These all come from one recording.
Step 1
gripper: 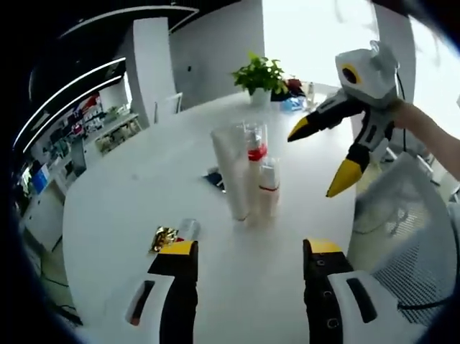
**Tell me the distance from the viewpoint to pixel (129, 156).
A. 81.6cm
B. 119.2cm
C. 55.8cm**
C

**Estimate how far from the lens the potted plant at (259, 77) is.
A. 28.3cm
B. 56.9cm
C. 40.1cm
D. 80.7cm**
D

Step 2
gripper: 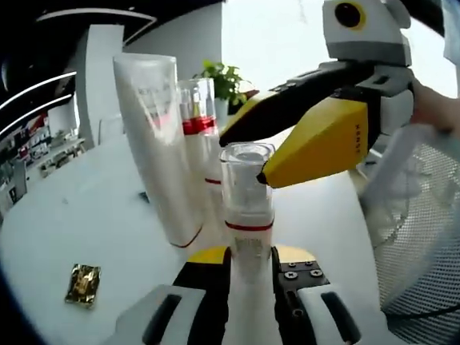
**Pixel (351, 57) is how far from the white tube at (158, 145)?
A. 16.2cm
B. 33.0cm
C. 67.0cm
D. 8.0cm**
A

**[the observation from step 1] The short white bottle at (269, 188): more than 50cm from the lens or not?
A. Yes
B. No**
B

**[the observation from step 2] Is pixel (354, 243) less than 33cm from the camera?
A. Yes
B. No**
A

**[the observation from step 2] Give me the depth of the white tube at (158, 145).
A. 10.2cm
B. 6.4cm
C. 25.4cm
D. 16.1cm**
A

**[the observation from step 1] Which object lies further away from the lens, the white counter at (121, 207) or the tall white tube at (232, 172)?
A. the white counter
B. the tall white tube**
A

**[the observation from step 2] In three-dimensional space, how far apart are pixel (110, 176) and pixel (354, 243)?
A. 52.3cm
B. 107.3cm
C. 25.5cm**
A

